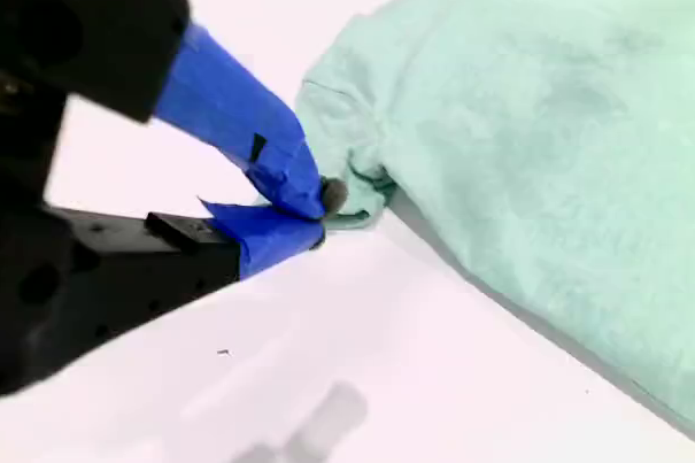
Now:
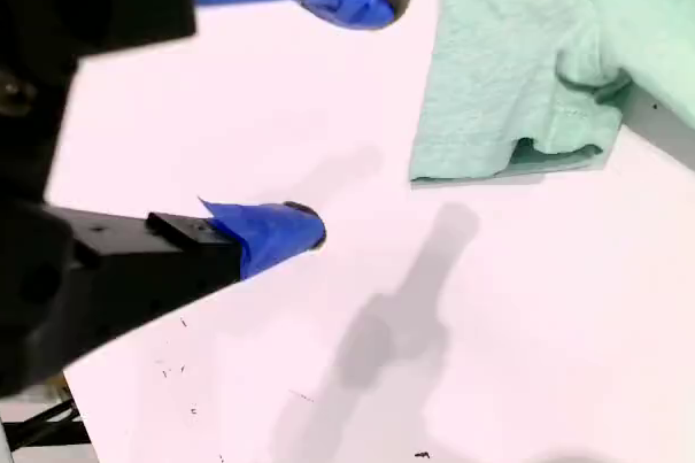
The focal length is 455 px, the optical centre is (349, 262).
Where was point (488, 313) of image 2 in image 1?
[306, 258]
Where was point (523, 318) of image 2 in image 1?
[323, 261]
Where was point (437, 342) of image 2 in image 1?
[270, 275]
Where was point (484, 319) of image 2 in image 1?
[302, 262]
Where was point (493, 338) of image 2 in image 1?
[303, 273]
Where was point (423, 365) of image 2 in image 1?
[257, 289]
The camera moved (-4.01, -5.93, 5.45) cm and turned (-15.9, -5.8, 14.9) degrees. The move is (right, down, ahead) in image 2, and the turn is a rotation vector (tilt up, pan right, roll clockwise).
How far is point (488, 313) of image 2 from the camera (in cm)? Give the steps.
Match in image 1: (306, 258)
Lens distortion: small
Corrected for the turn = (306, 258) rotated by (15.9, 5.8, -14.9) degrees = (335, 136)
Shift in y = 136 - 313 = -177 px
Pixels from centre = 136 - 262 = -126 px
Depth = (focal length * move down - pixels from centre * move ahead) / shift = (455 * (-5.93) - (-126) * 5.45) / (-177) = (-2698.15 - (-686.7)) / (-177) = -2011.45 / (-177) = 11.4 cm
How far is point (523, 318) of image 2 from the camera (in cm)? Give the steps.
Match in image 1: (323, 261)
Lens distortion: small
Corrected for the turn = (323, 261) rotated by (15.9, 5.8, -14.9) degrees = (353, 134)
Shift in y = 134 - 318 = -184 px
Pixels from centre = 134 - 262 = -128 px
Depth = (focal length * move down - pixels from centre * move ahead) / shift = (455 * (-5.93) - (-128) * 5.45) / (-184) = (-2698.15 - (-697.6)) / (-184) = -2000.55 / (-184) = 10.9 cm
